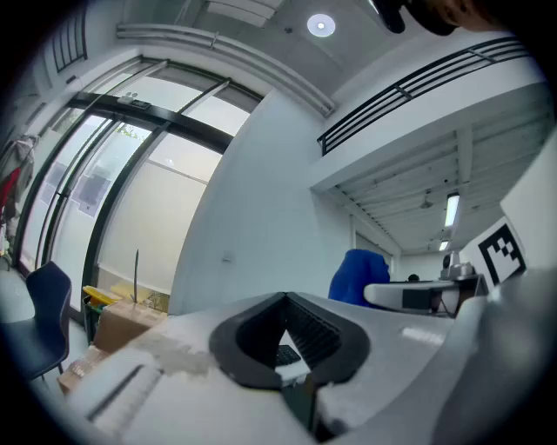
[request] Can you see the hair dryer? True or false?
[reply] False.
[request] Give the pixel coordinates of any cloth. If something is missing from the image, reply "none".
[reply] [357, 275]
